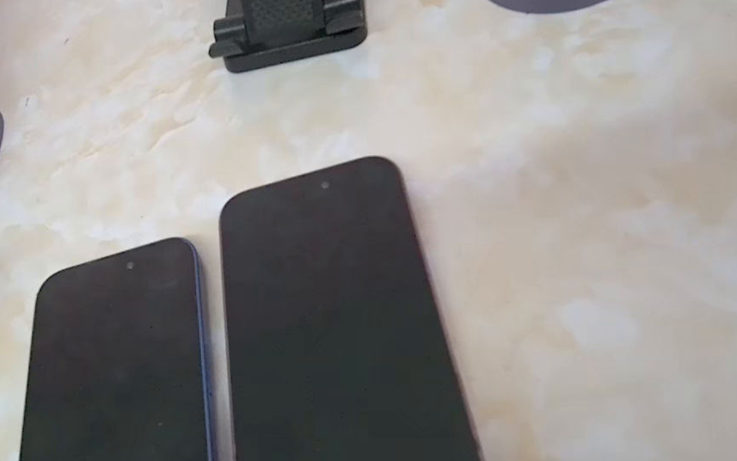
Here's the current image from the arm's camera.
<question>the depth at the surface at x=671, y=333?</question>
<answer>about 19.2 cm</answer>
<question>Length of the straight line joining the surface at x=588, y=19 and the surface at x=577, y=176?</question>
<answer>about 7.8 cm</answer>
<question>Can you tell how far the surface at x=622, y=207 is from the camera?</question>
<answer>about 21.8 cm</answer>
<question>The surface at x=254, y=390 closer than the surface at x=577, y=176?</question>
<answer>yes</answer>
